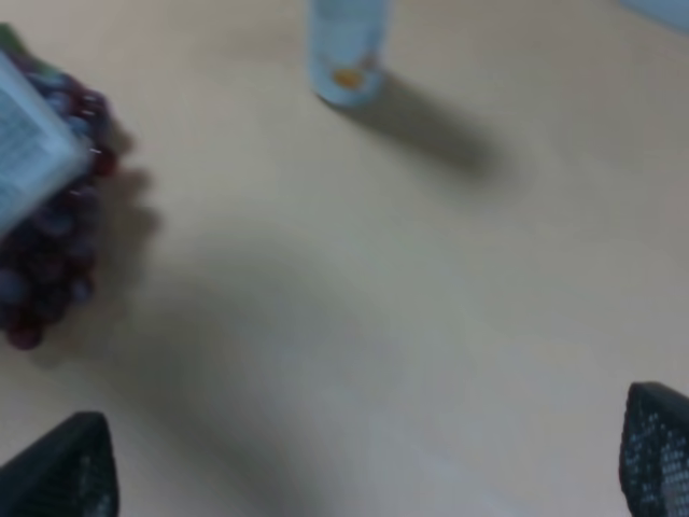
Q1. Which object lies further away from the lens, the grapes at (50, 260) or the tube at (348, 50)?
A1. The tube

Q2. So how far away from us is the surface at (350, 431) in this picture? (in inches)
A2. 14.3 in

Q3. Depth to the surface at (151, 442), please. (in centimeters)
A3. 35.1 cm

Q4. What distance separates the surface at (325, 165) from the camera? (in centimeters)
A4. 42.7 cm

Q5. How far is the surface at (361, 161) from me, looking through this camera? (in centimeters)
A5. 43.1 cm

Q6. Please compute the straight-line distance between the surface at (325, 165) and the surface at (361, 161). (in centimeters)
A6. 2.4 cm

